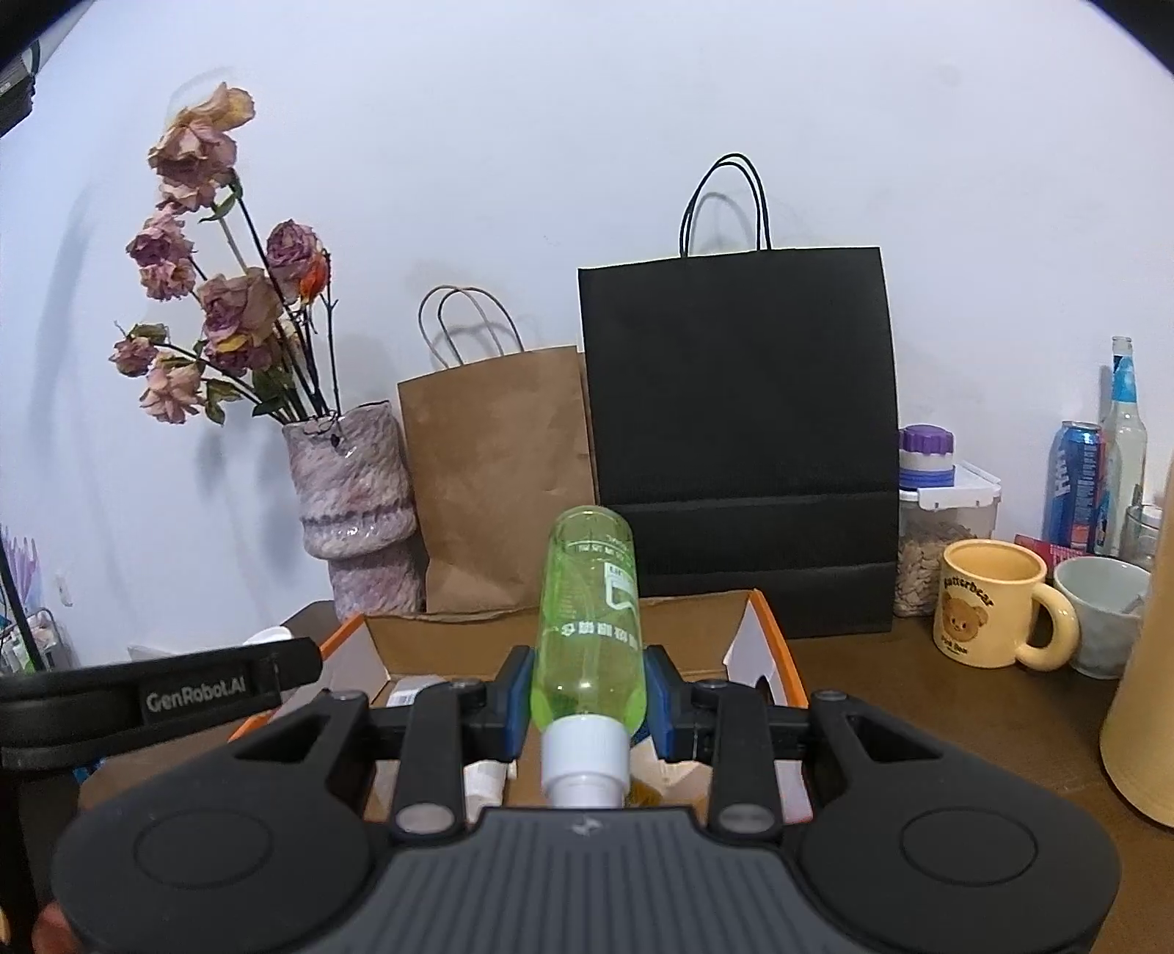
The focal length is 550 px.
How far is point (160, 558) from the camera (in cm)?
79.5
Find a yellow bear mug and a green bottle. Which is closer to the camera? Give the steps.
Yellow bear mug: pixel (992, 591), depth ≈ 32.2 cm
Green bottle: pixel (588, 671), depth ≈ 12.1 cm
Compare the depths: 12.1 < 32.2
Closer to the camera: green bottle
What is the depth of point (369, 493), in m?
0.518
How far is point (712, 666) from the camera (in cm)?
41.4
